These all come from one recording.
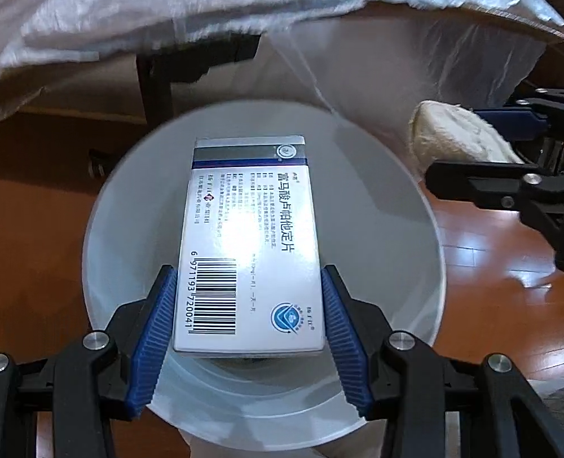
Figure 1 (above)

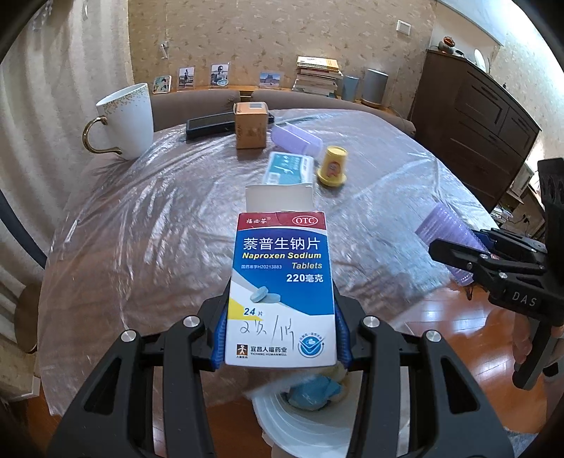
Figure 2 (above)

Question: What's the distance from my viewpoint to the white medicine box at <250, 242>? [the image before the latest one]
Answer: 12.2 centimeters

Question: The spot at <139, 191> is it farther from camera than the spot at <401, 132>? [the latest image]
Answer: nope

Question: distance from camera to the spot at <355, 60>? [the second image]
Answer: 94.3 centimeters

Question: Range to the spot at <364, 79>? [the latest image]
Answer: 102.1 centimeters

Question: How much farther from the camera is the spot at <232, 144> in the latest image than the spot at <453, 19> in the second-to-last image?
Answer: 15.2 centimeters

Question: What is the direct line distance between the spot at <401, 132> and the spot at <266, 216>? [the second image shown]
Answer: 49.1 centimeters

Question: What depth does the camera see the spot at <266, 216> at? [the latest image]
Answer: 10.8 centimeters

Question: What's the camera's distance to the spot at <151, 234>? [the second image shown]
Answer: 19.4 centimeters

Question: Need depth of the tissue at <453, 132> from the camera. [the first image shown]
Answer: 13.6 centimeters

